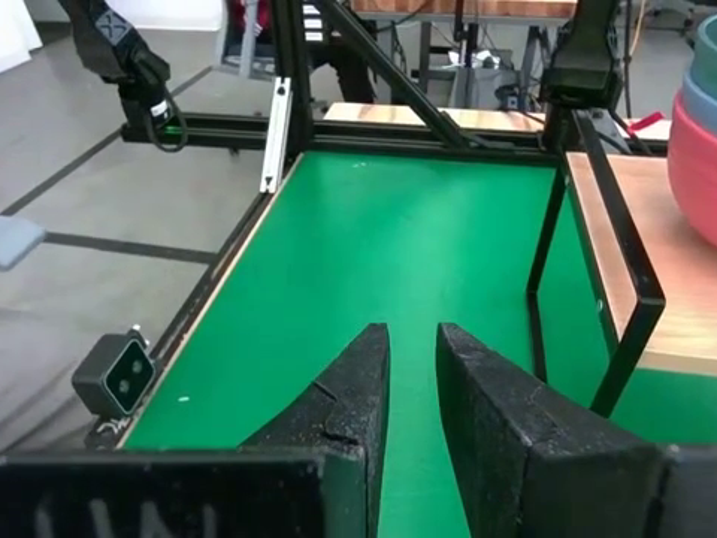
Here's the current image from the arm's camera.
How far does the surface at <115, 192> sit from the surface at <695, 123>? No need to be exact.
Around 240 centimetres.
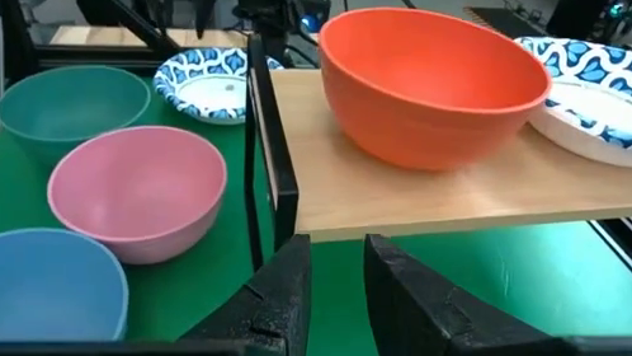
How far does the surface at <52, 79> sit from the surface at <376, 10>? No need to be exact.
Around 39 centimetres.
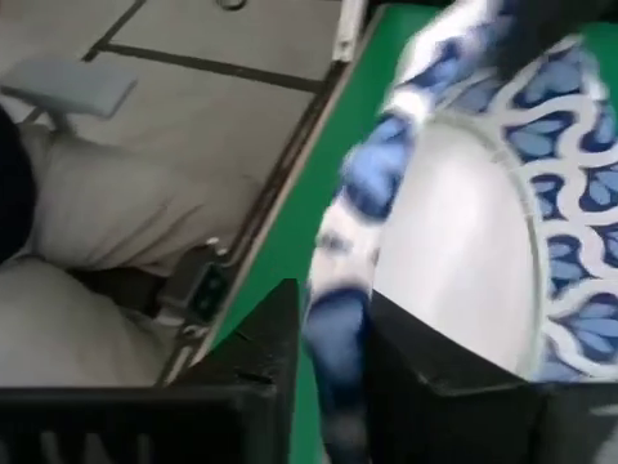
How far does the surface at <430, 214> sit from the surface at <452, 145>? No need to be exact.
Around 3 centimetres.
